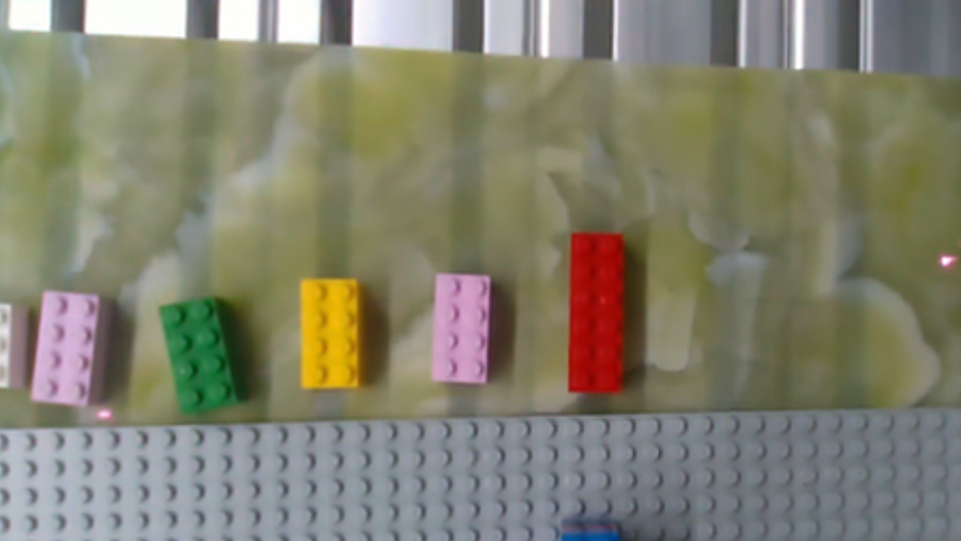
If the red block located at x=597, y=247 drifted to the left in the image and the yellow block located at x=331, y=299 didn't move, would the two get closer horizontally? yes
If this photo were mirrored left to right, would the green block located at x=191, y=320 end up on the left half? no
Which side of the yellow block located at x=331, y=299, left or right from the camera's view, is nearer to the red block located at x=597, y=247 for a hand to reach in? right
